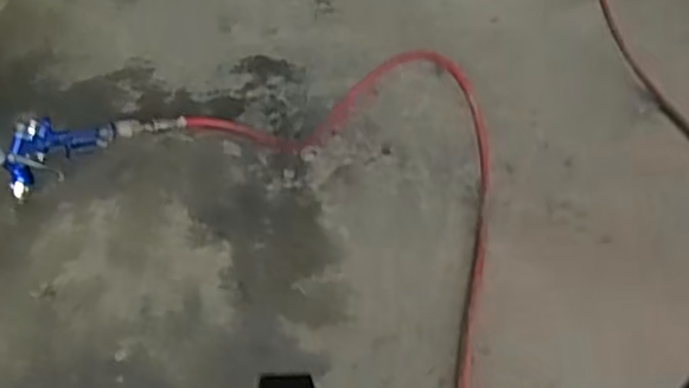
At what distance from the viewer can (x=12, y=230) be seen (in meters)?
1.174

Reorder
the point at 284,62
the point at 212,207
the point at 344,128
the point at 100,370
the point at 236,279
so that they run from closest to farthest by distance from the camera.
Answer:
the point at 100,370 → the point at 236,279 → the point at 212,207 → the point at 344,128 → the point at 284,62

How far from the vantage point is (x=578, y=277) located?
1.133m

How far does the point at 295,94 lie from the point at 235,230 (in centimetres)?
42.2

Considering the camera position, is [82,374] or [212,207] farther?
[212,207]

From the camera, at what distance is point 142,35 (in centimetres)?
166.8

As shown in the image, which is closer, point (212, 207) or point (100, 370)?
point (100, 370)

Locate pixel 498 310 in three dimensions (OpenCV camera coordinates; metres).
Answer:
(0.208, 0.158, 1.042)

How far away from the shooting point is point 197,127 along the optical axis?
1.339 metres

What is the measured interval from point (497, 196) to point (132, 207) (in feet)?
1.945

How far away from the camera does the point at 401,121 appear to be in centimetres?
137.1

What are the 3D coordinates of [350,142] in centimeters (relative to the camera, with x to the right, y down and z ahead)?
(0.9, -9.3, 133.8)

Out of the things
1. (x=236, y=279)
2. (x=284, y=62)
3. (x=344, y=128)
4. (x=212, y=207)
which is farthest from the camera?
(x=284, y=62)

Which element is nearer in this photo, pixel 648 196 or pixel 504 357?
pixel 504 357

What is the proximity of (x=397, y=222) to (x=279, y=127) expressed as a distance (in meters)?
0.327

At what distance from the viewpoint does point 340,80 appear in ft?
5.004

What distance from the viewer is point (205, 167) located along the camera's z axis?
1266 mm

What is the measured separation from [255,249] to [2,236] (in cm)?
42.7

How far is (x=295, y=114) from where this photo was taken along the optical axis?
1428mm

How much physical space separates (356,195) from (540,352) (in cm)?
39.1

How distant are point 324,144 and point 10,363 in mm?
640

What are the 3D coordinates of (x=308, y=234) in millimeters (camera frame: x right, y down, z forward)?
(-56, 62, 1139)

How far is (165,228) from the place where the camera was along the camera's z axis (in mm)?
1138
